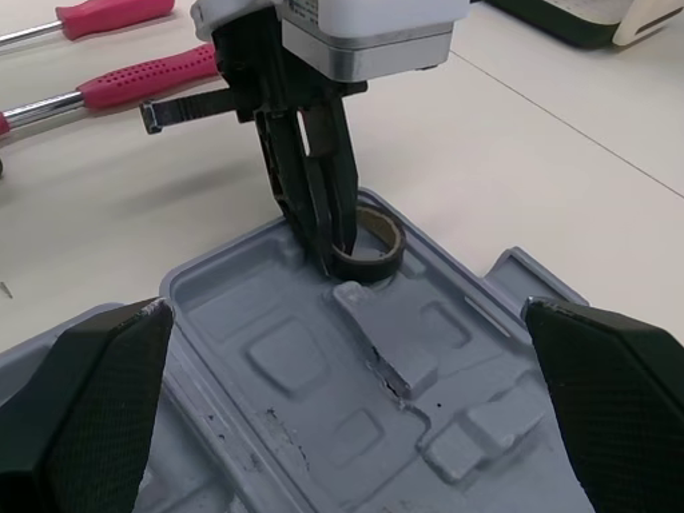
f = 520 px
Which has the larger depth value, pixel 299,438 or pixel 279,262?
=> pixel 279,262
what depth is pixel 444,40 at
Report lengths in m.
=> 0.152 meters
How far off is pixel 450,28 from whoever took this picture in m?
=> 0.151 meters
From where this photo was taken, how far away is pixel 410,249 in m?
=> 0.248 meters
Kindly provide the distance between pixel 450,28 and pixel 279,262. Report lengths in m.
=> 0.125 meters
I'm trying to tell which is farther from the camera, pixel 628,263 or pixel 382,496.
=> pixel 628,263
